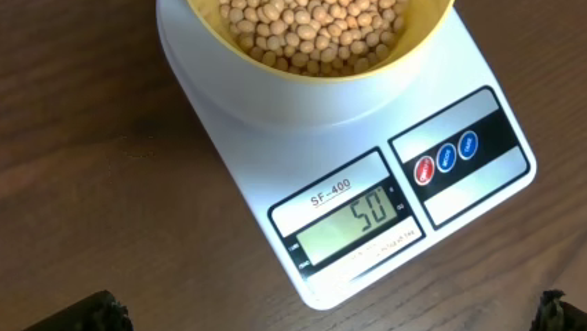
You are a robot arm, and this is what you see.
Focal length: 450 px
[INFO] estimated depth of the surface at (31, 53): 259 millimetres
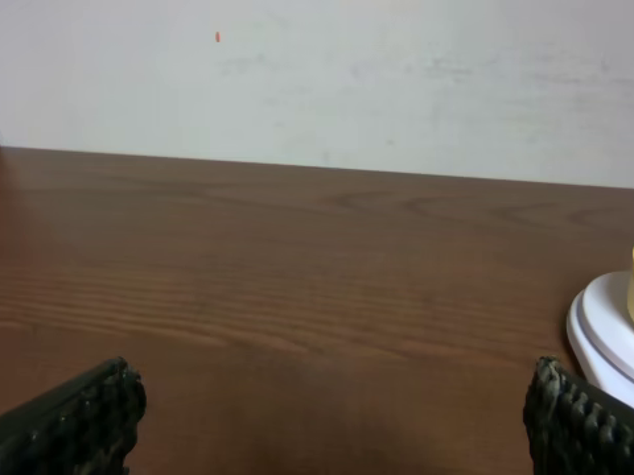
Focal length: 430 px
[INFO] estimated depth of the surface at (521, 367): 307 millimetres
